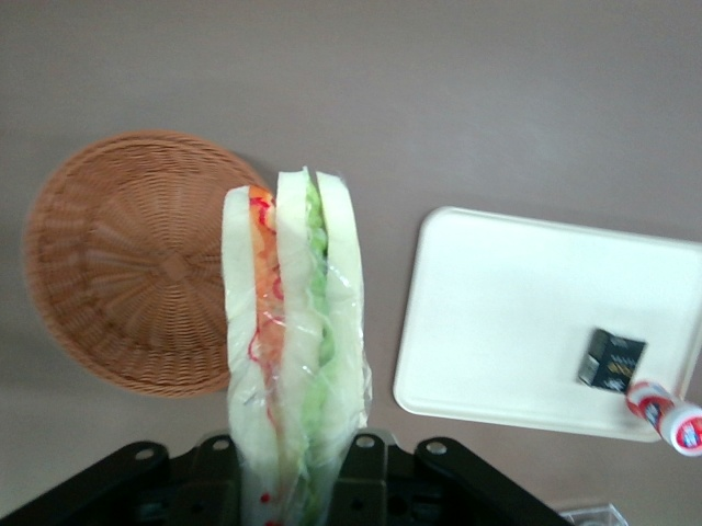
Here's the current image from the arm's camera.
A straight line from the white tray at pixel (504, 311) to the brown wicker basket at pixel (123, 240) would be 466 mm long.
